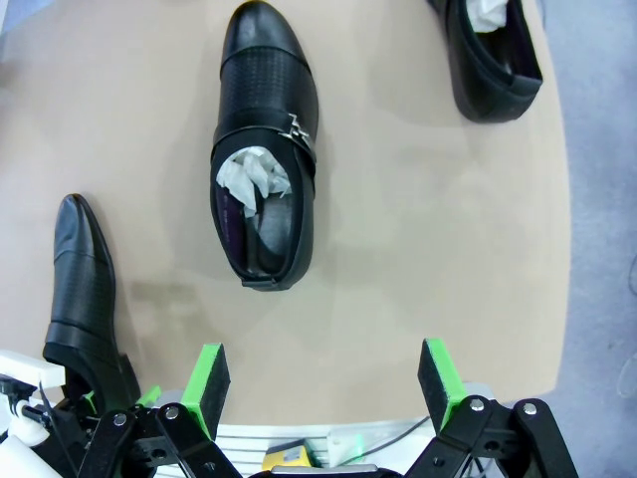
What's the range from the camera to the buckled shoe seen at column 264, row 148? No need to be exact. 25 centimeters
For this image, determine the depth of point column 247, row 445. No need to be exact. 55 centimeters
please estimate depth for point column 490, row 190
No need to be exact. 33 centimeters
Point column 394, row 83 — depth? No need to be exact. 32 centimeters
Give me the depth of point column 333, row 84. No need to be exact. 33 centimeters
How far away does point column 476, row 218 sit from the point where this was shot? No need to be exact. 34 centimeters
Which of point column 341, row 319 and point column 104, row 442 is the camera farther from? point column 341, row 319
